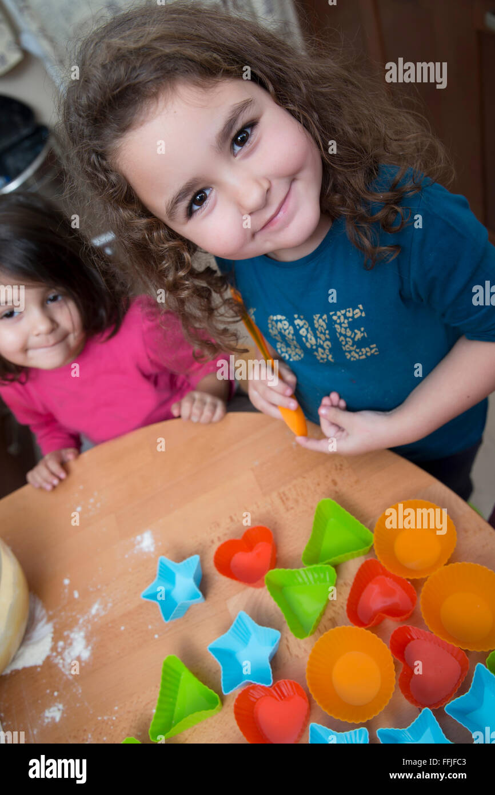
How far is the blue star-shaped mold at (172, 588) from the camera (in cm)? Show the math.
Edge pixels: (164, 557), (165, 622)
Actual span ~ 7.7 cm
Apparent span = sqrt((165 - 164)**2 + (622 - 557)**2) = 65 px
Focal length ~ 560 px
Distance = focal length * actual span / apparent span = 560 * 7.7 / 65 = 66.3 cm
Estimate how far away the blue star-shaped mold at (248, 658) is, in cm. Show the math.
Edge pixels: (241, 611), (241, 687)
Actual span ~ 8.1 cm
Apparent span = 687 - 611 = 76 px
Distance = focal length * actual span / apparent span = 560 * 8.1 / 76 = 59.7 cm
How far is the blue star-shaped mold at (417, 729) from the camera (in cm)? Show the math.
Edge pixels: (376, 734), (444, 734)
Actual span ~ 6.0 cm
Apparent span = 444 - 376 = 68 px
Distance = focal length * actual span / apparent span = 560 * 6.0 / 68 = 49.4 cm
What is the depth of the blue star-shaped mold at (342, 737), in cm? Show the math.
Edge pixels: (308, 733), (368, 733)
Actual span ~ 5.6 cm
Apparent span = 368 - 308 = 60 px
Distance = focal length * actual span / apparent span = 560 * 5.6 / 60 = 52.3 cm
